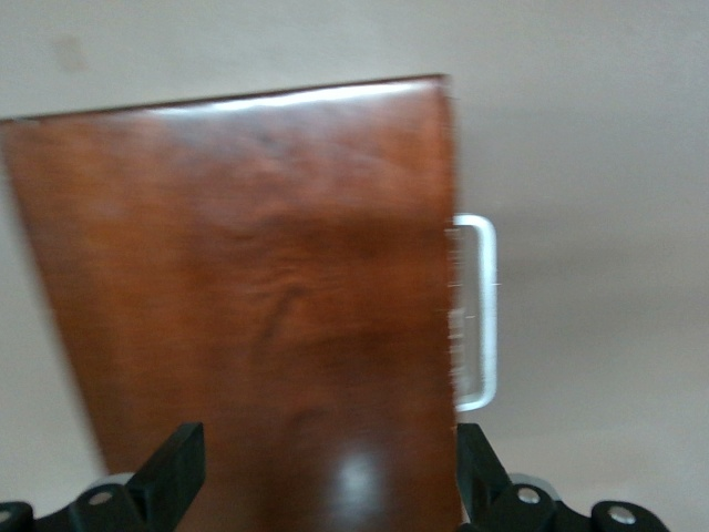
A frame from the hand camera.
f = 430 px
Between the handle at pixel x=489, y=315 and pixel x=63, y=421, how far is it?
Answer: about 538 mm
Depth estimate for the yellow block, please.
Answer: This image doesn't seem to have a yellow block in it.
